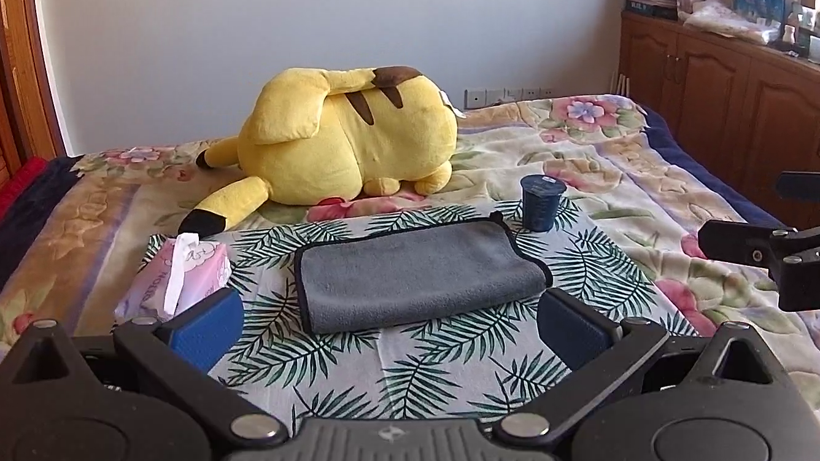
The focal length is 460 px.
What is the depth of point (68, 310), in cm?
47.9
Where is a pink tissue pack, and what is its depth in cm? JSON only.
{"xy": [181, 277], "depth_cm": 44.4}
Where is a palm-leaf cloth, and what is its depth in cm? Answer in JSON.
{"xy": [420, 363], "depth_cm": 42.7}
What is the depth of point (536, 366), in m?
0.41
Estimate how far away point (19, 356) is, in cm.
6.7
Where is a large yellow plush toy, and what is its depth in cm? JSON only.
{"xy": [340, 148], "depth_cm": 73.4}
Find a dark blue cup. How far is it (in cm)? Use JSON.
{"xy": [540, 202], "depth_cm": 61.1}
